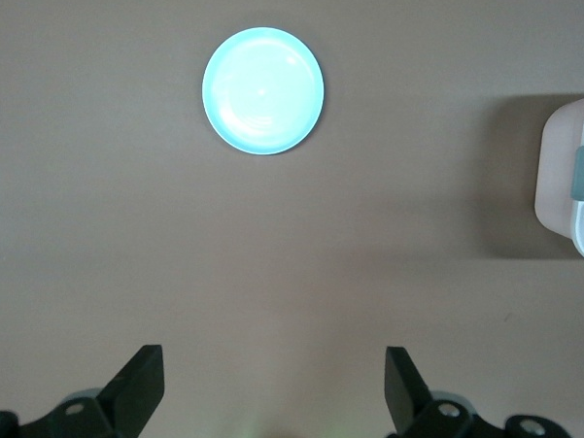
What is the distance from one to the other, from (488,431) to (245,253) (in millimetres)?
550

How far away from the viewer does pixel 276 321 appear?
652mm

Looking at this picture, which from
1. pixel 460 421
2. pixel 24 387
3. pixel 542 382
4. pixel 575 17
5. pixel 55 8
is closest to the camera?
pixel 460 421

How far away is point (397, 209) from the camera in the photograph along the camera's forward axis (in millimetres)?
607

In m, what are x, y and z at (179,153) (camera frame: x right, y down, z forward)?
(-0.183, -0.105, 0.614)

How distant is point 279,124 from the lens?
1.935 feet

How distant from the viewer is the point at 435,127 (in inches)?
22.92

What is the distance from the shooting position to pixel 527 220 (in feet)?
1.959

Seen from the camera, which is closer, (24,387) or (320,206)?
(320,206)

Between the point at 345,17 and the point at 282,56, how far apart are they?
0.110 metres

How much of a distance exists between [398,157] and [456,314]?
11.16 inches

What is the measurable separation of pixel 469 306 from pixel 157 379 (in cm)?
60.1

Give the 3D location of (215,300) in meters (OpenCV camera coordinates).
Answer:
(-0.133, 0.142, 0.653)

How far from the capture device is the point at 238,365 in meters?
0.671

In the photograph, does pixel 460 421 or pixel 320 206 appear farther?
pixel 320 206

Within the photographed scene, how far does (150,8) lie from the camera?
580 millimetres

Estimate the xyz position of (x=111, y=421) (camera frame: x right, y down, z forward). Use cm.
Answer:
(-5.4, 6.0, 11.0)

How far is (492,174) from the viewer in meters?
0.589

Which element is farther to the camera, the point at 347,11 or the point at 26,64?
the point at 26,64

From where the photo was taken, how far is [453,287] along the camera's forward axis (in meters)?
0.623

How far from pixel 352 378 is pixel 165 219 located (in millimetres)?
427

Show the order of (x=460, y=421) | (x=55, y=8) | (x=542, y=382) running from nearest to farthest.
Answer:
1. (x=460, y=421)
2. (x=55, y=8)
3. (x=542, y=382)

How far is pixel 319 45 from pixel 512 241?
1.439 feet
